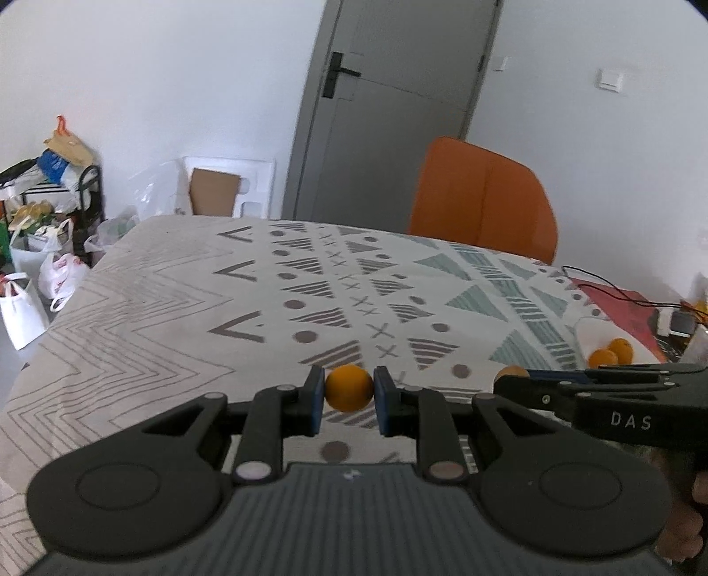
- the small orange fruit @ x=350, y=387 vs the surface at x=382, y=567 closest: the surface at x=382, y=567
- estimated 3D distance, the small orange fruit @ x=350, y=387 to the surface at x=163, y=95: 1.65 m
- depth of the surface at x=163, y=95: 1.14 m
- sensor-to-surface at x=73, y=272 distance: 0.95 m
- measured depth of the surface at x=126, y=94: 1.07 m
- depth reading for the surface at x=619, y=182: 0.75 m
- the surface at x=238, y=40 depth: 1.09 m
